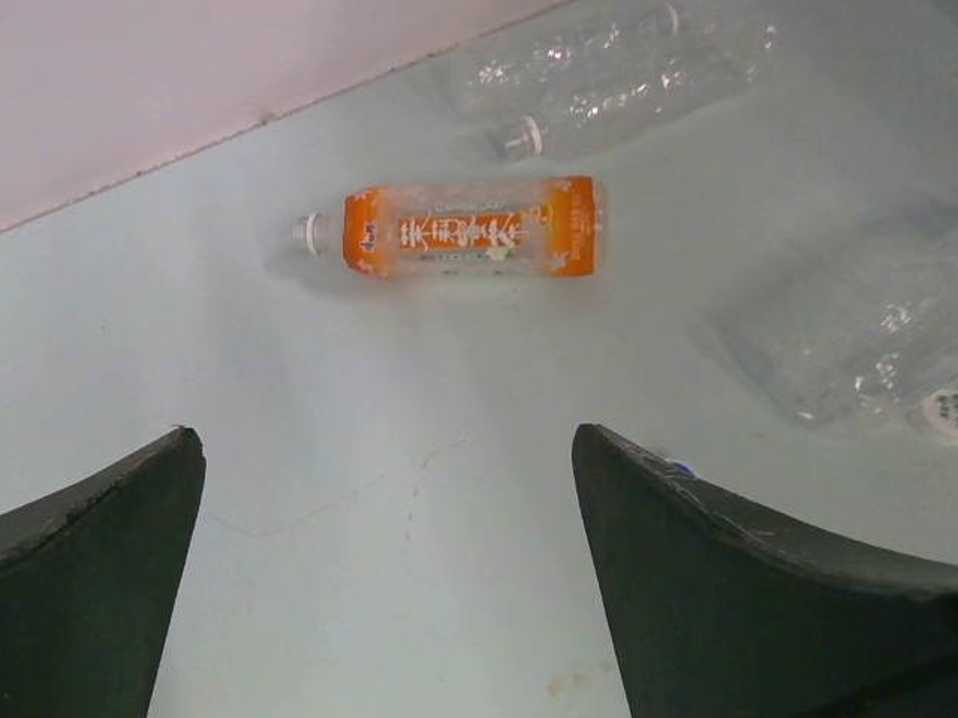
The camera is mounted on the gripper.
the orange bottle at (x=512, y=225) left or right of hand: right
the white cap at (x=949, y=418) left or right of hand: right
approach-axis distance from the gripper tips to the white cap at (x=949, y=418) (m): 0.109
